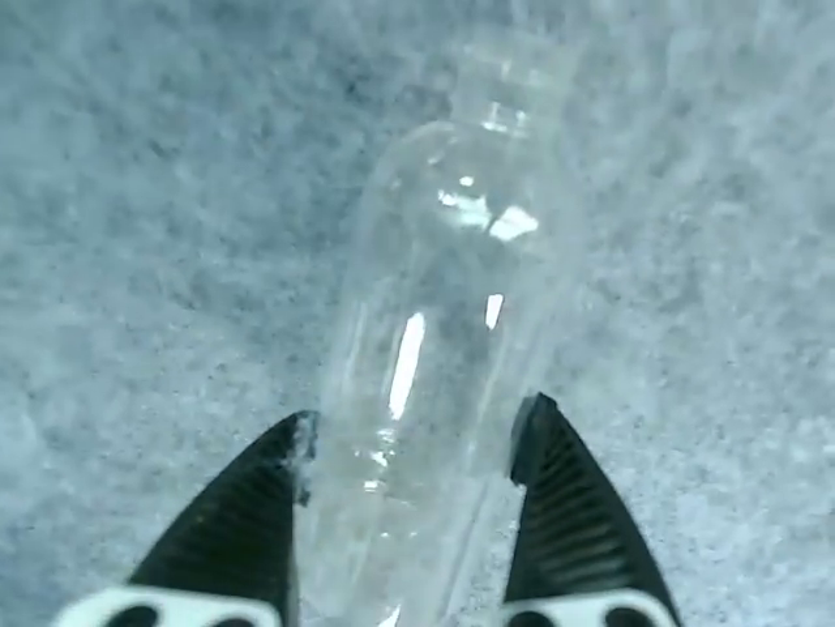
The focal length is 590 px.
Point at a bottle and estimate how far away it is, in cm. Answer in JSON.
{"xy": [467, 234], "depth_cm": 11.5}
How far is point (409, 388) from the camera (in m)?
0.127
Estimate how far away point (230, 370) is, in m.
0.134
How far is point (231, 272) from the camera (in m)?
0.125
